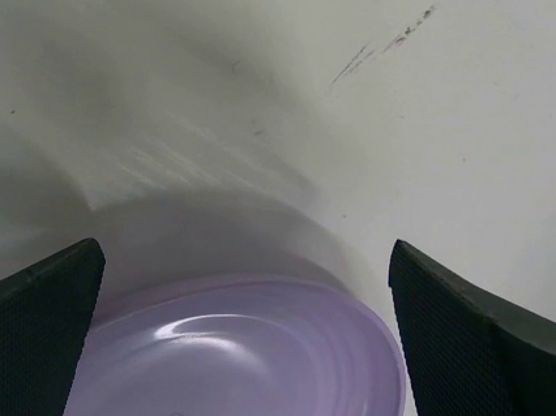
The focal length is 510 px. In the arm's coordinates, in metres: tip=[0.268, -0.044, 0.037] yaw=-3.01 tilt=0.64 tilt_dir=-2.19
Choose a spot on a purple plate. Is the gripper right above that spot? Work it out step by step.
Purple plate: pixel (244, 387)
Spot straight below the gripper: (206, 208)
Offset right in the picture: about 0.010 m
Offset up in the picture: about -0.083 m
Picture right, in the arm's axes = (cos(yaw), sin(yaw)) = (cos(-3.01), sin(-3.01)) = (-0.991, -0.131)
Picture up, in the arm's axes = (-sin(yaw), cos(yaw)) = (0.131, -0.991)
Move = offset right * picture right + offset up * picture up = 0.010 * (-0.991, -0.131) + (-0.083) * (0.131, -0.991) = (-0.021, 0.081) m
New position = tip + move = (0.268, -0.044) + (-0.021, 0.081) = (0.247, 0.037) m
Distance to move = sqrt((-0.021)^2 + 0.081^2) = 0.084 m
Lined up (within 0.02 m)? 0.084 >= 0.02, so no
